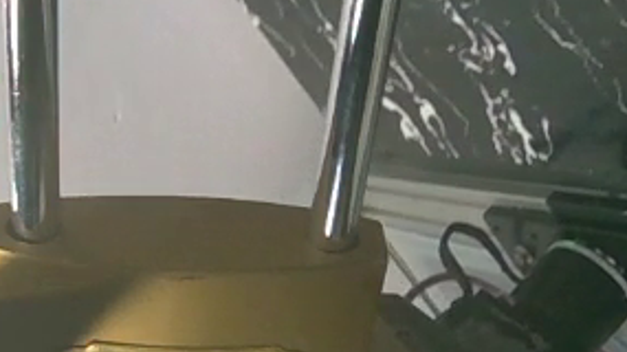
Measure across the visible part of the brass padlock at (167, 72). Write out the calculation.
Physical span ≈ 4.7 cm
Edges: (10, 60), (380, 89)
Apparent span = √((380 - 10)² + (89 - 60)²) = 371 px
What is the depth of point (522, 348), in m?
0.550
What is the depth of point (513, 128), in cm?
58.2
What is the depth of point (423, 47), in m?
0.595
